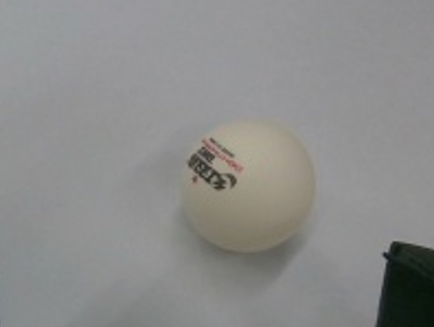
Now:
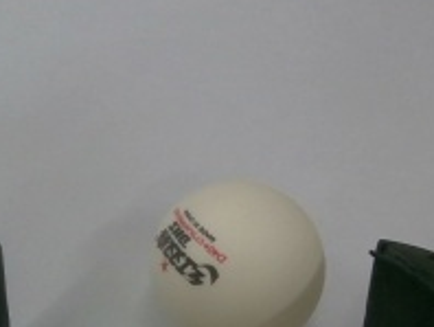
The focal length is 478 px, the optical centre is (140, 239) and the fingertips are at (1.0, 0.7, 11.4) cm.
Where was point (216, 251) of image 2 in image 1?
[234, 164]
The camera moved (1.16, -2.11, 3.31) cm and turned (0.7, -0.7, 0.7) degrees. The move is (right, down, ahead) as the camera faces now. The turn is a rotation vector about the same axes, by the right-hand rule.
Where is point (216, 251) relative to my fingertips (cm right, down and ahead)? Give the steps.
Same point in image 1: (234, 164)
Lens distortion: small
Corrected for the turn = (234, 164) rotated by (-0.7, 0.7, -0.7) degrees = (239, 169)
Disparity in y = 169 - 251 = -82 px
Pixels from centre = 169 - 239 = -70 px
Depth = (focal length * move down - pixels from centre * move ahead) / disparity = (478 * (-2.11) - (-70) * 3.31) / (-82) = (-1008.58 - (-231.7)) / (-82) = -776.88 / (-82) = 9.5 cm
Right of the camera = (x - centre x) * depth / focal length = (216 - 140) * 9.5 / 478 = 1.5 cm
Down from the camera = (y - centre y) * depth / focal length = (251 - 239) * 9.5 / 478 = 0.2 cm
From the fingertips = (right, down, depth) - fingertips = (1.5, 0.2, 9.5) - (1.0, 0.7, 11.4) = (0.5, -0.5, -1.9) cm
Is that point where the fingertips would close? maybe
